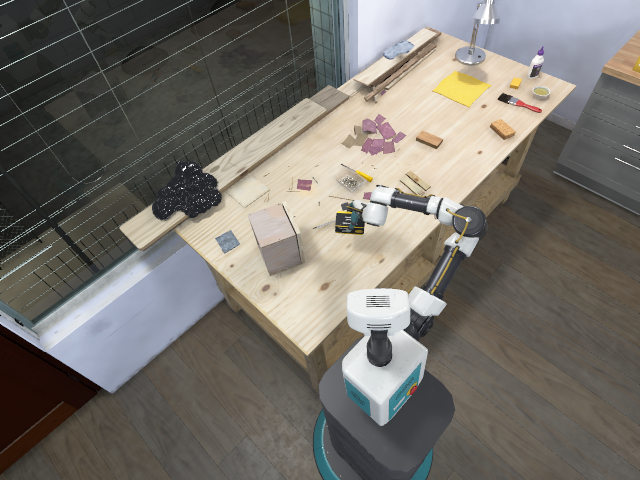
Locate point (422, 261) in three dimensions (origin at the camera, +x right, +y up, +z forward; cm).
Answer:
(58.7, -12.3, 252.1)

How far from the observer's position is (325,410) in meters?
1.468

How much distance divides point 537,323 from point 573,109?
5.834 feet

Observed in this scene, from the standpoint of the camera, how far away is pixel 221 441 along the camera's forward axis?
7.546 ft

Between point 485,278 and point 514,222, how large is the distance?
0.507 meters

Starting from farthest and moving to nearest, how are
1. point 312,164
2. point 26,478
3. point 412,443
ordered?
point 26,478 > point 312,164 > point 412,443

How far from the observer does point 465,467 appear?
2.149m

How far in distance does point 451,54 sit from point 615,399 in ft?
6.787

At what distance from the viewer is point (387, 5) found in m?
2.352

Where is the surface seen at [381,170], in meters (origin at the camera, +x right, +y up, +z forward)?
(0.289, 0.327, 2.071)

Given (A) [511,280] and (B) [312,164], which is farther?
(A) [511,280]

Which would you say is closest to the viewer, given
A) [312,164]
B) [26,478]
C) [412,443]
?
[412,443]

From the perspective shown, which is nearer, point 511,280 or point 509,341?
point 509,341

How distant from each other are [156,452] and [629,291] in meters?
2.824

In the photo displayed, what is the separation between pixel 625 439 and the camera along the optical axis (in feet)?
7.113

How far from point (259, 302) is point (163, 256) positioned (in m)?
0.756

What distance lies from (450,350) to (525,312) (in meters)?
0.519

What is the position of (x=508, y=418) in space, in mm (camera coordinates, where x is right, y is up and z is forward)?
(968, -917, 2262)

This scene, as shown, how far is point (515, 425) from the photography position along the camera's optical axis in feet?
7.352

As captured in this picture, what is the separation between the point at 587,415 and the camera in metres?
2.243

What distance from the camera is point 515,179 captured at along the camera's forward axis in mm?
2820

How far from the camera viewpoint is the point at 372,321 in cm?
100.9
